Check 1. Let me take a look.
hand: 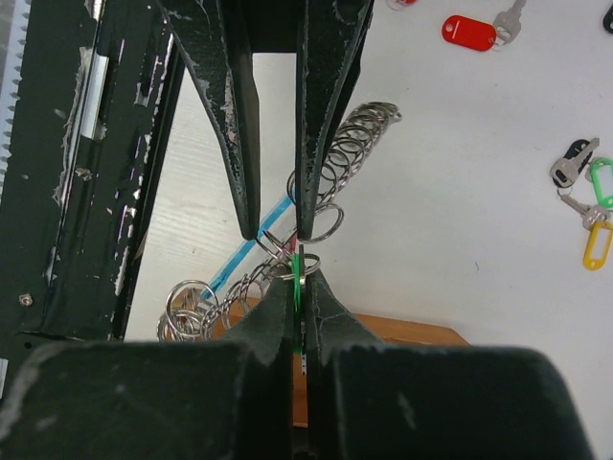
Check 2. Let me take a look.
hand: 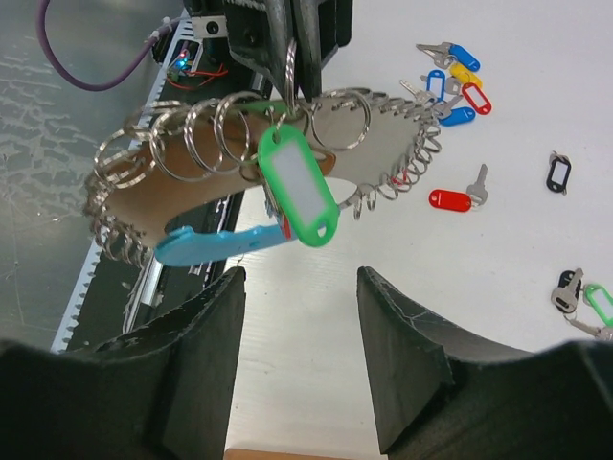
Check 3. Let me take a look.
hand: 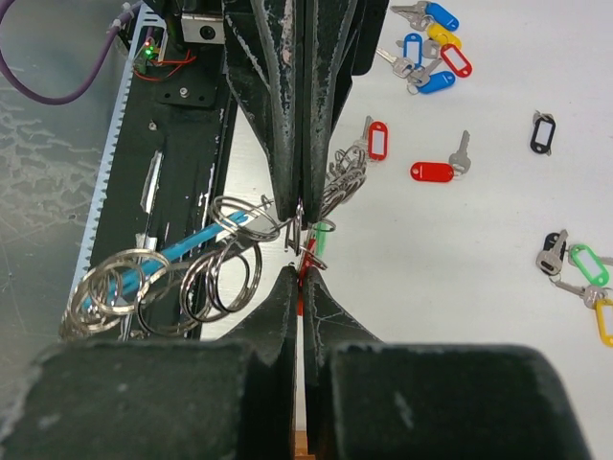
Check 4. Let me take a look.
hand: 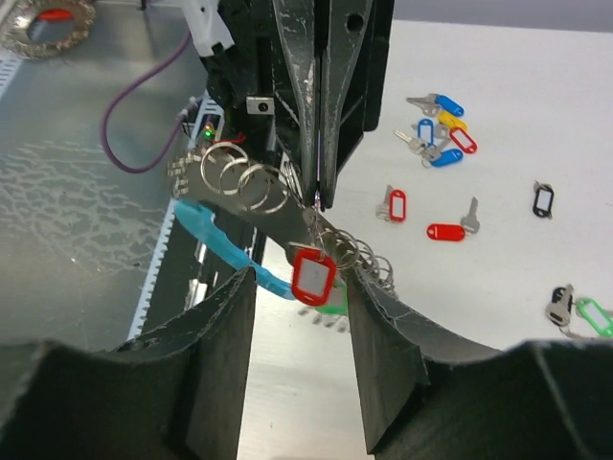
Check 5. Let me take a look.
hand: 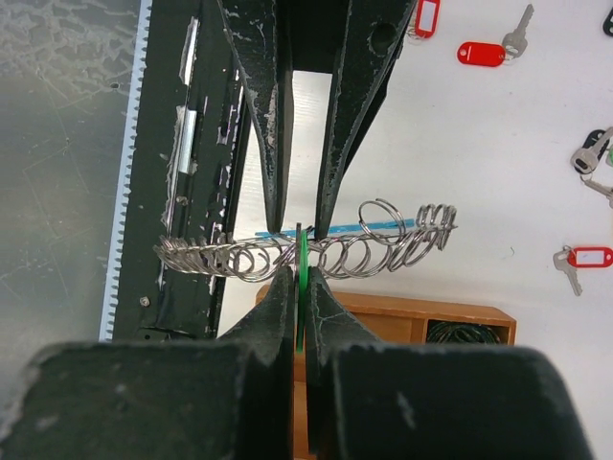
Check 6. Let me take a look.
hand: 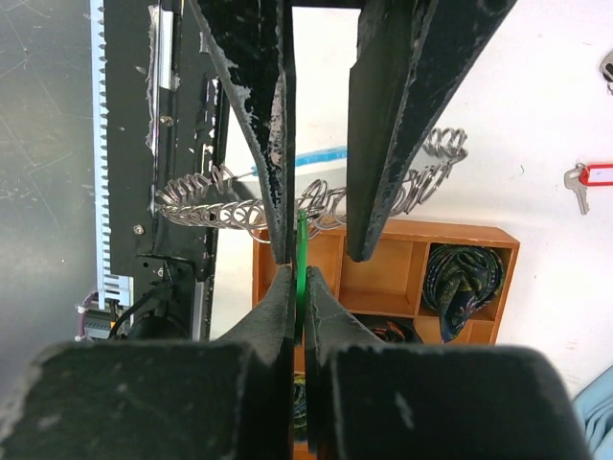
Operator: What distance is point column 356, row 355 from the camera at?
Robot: around 3.4 cm
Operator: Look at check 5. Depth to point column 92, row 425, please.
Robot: around 3.0 cm
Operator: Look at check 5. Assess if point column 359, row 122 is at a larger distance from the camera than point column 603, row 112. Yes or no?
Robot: no
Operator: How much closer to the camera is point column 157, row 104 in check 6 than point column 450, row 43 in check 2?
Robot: 12.3 cm
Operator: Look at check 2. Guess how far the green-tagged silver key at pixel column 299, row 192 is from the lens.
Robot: around 11.6 cm
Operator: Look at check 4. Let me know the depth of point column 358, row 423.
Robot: around 39.8 cm
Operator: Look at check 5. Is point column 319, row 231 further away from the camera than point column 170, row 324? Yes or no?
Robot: no
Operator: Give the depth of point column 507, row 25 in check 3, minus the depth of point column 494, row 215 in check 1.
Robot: 11.8 cm
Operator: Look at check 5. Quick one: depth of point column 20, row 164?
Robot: around 42.8 cm
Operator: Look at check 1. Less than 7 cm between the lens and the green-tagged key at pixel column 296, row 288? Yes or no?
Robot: no
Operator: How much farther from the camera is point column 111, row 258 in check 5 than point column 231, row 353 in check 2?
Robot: 31.4 cm
